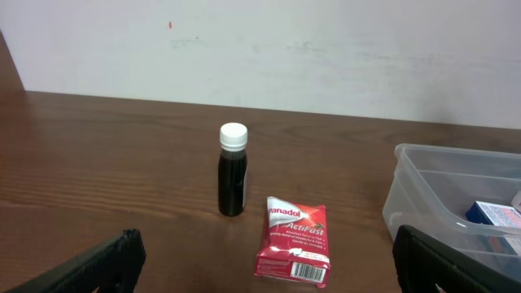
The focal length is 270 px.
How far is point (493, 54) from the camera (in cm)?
52.8
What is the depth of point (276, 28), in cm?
51.0
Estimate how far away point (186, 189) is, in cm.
36.2
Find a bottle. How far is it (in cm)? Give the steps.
Position in the image: (234, 130)
Endpoints: (218, 169), (246, 169)
Apparent size = 246 − 218 = 28 px
Actual size ≈ 3.1 cm
Distance from the camera = focal length × actual size / apparent size = 270 × 3.1 / 28 = 29.9 cm
